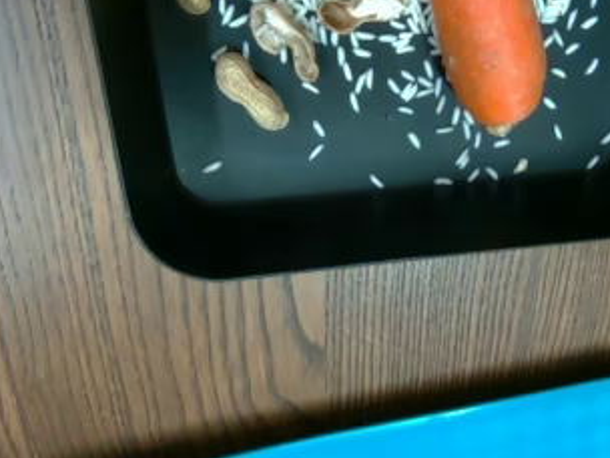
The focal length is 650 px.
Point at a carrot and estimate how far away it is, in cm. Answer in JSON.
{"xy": [482, 1], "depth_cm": 18.7}
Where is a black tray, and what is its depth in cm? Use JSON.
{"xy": [285, 213], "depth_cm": 22.9}
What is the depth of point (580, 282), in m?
0.27
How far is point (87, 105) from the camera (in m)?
0.21
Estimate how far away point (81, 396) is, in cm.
25.4
